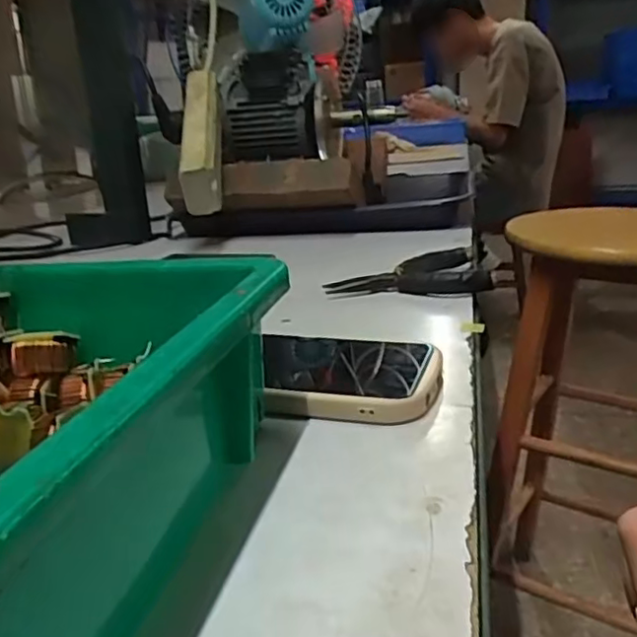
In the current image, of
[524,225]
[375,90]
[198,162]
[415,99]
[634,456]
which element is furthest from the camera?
[375,90]

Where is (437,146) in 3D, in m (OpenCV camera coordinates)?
(0.333, -0.482, 1.779)

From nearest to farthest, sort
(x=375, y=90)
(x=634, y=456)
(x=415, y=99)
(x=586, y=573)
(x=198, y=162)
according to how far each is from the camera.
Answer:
(x=198, y=162), (x=586, y=573), (x=634, y=456), (x=415, y=99), (x=375, y=90)

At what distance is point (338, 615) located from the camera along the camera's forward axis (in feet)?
0.619

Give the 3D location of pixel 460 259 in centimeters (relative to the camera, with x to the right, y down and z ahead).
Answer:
(11.9, -5.0, 53.6)

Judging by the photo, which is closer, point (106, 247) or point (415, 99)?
point (106, 247)

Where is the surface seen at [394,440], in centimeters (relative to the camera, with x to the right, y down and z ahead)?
(3.4, 5.4, 28.4)

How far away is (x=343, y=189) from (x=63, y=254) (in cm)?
33.1

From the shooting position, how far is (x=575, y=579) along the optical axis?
118.5cm

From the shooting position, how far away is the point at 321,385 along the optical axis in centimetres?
49.5

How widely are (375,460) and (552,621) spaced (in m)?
0.997

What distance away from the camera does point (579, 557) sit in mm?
1219

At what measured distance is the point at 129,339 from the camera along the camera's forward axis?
30.7cm

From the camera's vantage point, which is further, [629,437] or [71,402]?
[629,437]

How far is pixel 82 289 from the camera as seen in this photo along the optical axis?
12.19 inches

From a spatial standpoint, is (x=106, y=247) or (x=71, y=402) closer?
(x=71, y=402)

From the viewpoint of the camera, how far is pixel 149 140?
1.484 m

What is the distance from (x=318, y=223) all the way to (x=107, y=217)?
0.270 meters

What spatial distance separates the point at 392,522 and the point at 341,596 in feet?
0.124

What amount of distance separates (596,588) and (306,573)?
115.9 cm

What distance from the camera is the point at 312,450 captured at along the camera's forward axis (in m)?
0.276

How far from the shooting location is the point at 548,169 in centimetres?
207.5

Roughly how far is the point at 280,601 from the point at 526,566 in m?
1.175
